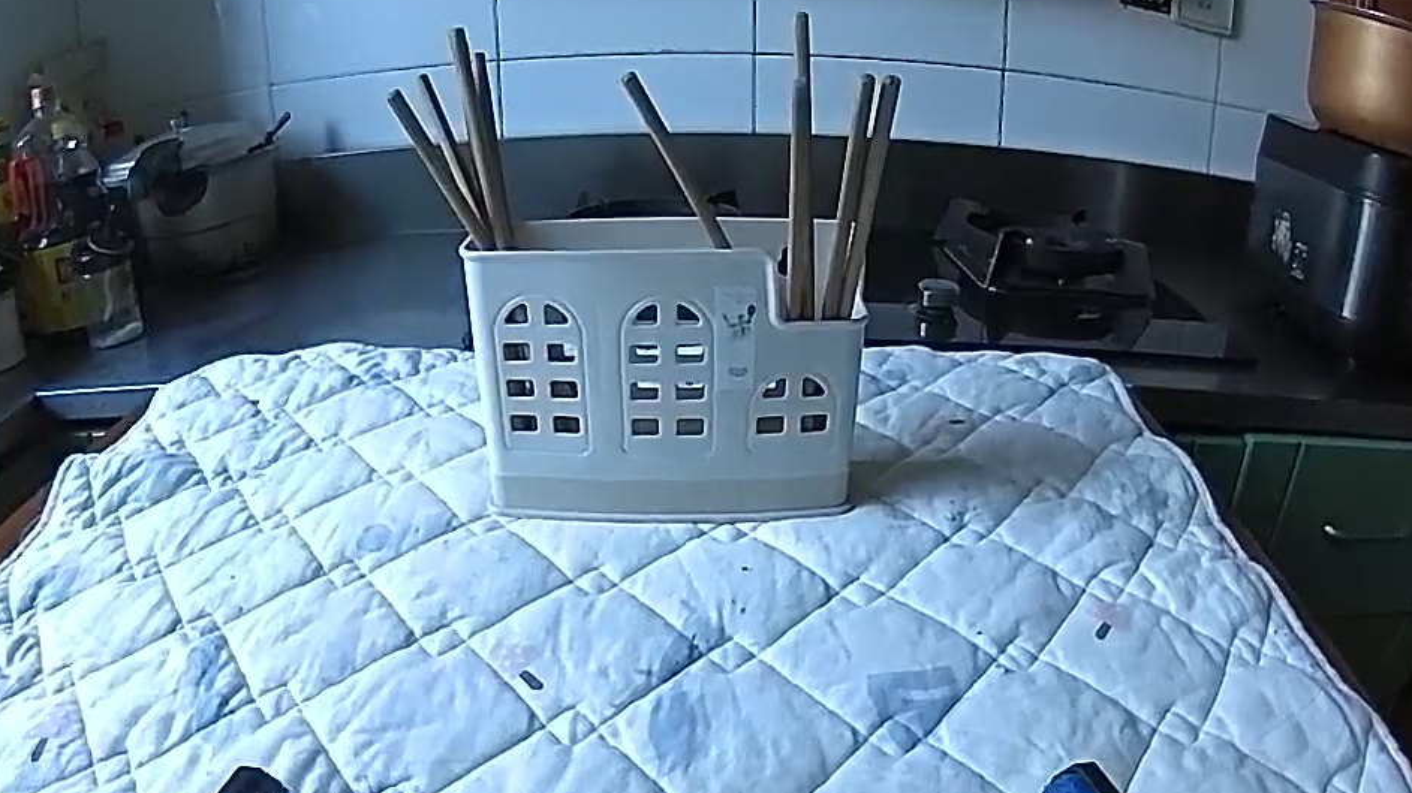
> Starting at the middle of the photo, does the path to the rice cooker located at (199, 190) head away from or towards the left border?
Options: away from | towards
towards
> Panning which way, right or left, would be a mistake if you want the rice cooker centred in the shot?
Options: right | left
right
